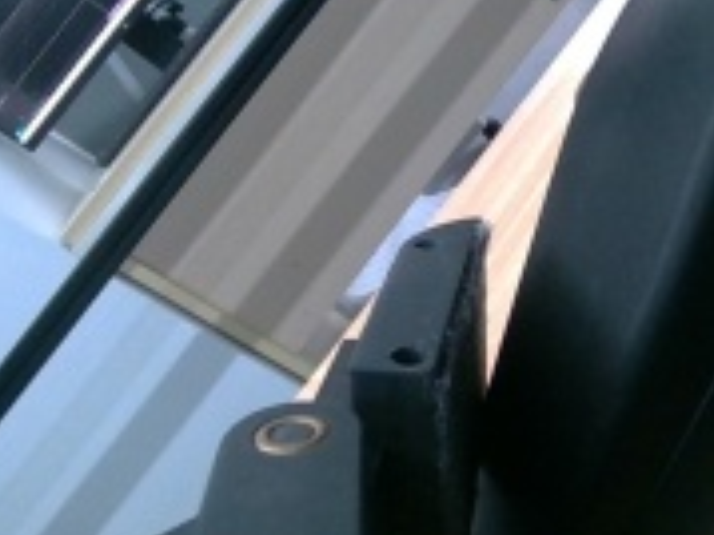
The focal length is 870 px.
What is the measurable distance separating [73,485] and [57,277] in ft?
1.145

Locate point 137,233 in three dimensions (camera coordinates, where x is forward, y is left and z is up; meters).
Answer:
(1.164, 0.265, 0.043)

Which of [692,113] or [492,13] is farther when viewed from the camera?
[492,13]

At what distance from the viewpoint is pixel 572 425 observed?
79 millimetres

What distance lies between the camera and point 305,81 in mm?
1516

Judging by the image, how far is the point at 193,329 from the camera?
4.957 feet

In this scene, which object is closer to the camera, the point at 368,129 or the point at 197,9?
the point at 368,129

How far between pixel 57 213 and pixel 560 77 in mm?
1223

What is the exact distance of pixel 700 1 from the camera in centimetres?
7.5

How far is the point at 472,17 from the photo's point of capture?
155.5 centimetres

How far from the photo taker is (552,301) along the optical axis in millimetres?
87

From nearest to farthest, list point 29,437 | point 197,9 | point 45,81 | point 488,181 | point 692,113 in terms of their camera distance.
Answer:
point 692,113 < point 488,181 < point 29,437 < point 45,81 < point 197,9

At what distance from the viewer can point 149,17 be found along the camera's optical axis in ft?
6.229

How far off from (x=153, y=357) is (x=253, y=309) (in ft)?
0.586

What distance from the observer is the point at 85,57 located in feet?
5.994

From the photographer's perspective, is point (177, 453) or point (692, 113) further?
point (177, 453)

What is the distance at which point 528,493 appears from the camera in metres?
0.085

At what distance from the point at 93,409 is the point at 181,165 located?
545 mm

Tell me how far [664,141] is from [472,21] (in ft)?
5.103

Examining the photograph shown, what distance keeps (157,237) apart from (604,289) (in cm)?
147.6

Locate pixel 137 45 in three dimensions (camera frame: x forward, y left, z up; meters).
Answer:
(1.911, 0.440, 0.459)

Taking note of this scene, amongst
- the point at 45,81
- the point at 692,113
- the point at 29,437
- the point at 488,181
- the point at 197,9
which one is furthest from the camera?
the point at 197,9

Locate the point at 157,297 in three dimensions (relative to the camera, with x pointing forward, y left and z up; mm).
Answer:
(1500, 311, -47)
